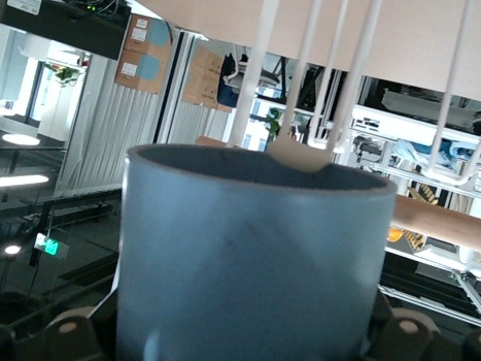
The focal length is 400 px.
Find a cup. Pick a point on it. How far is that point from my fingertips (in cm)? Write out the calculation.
Where the fingertips would meet: pixel (251, 292), depth ≈ 16.4 cm
Cup: pixel (251, 271), depth ≈ 9.4 cm
Ahead = object depth − fingertip depth = 9.4 − 16.4 = -7.0 cm
Right of the fingertips ≈ 0.5 cm
Down from the fingertips ≈ -3.2 cm
Total distance = √(ahead² + right² + down²) = √((-7.0)² + 0.5² + (-3.2)²) = 7.7 cm
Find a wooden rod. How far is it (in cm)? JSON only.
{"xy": [458, 229], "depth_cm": 16.1}
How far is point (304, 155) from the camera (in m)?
0.149
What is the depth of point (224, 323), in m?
0.096
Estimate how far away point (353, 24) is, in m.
0.513
